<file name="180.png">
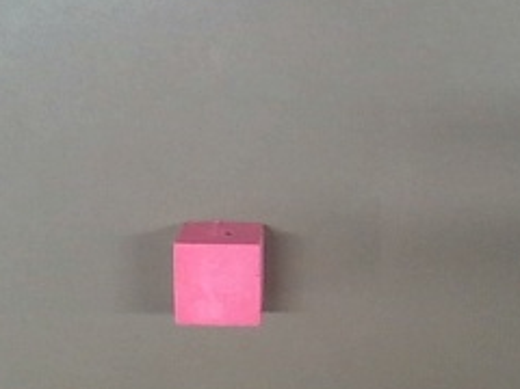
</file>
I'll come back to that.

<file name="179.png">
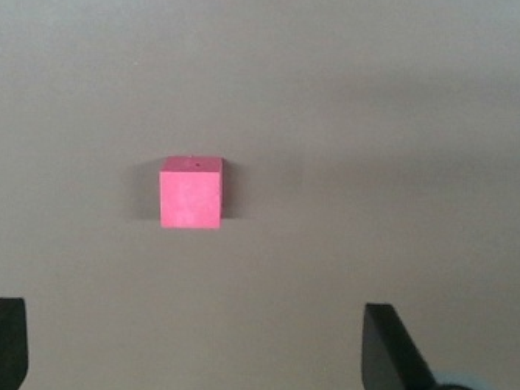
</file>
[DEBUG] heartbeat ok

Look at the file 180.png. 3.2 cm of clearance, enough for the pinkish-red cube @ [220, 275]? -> Nope
